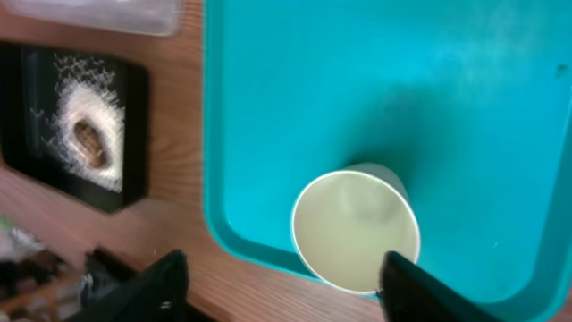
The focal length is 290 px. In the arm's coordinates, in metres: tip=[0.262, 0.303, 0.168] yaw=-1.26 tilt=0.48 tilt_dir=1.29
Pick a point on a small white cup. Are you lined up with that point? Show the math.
Small white cup: at (356, 231)
Where the gripper would land: (361, 173)
Error right in the image ≈ 0.000 m
Error up in the image ≈ -0.045 m
Image right, in the arm's axes = (cos(yaw), sin(yaw)) = (cos(-1.26), sin(-1.26)) = (0.306, -0.952)
Image up, in the arm's axes = (-sin(yaw), cos(yaw)) = (0.952, 0.306)
Move = error right * image right + error up * image up = 0.000 * (0.306, -0.952) + (-0.045) * (0.952, 0.306) = (-0.043, -0.014) m
Goal = tip + move = (0.262, 0.303) + (-0.043, -0.014) = (0.219, 0.289) m
Distance to move = sqrt((-0.043)^2 + (-0.014)^2) = 0.045 m
Lined up (within 0.02 m)? 0.045 >= 0.02, so no
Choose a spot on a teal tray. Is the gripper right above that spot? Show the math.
Teal tray: at (465, 107)
Where the gripper would land: (361, 173)
Error right in the image ≈ 0.071 m
Error up in the image ≈ 0.054 m
Image right, in the arm's axes = (cos(yaw), sin(yaw)) = (cos(-1.26), sin(-1.26)) = (0.306, -0.952)
Image up, in the arm's axes = (-sin(yaw), cos(yaw)) = (0.952, 0.306)
Move = error right * image right + error up * image up = 0.071 * (0.306, -0.952) + 0.054 * (0.952, 0.306) = (0.073, -0.051) m
Goal = tip + move = (0.262, 0.303) + (0.073, -0.051) = (0.335, 0.252) m
Distance to move = sqrt(0.073^2 + (-0.051)^2) = 0.089 m
Lined up (within 0.02 m)? 0.089 >= 0.02, so no
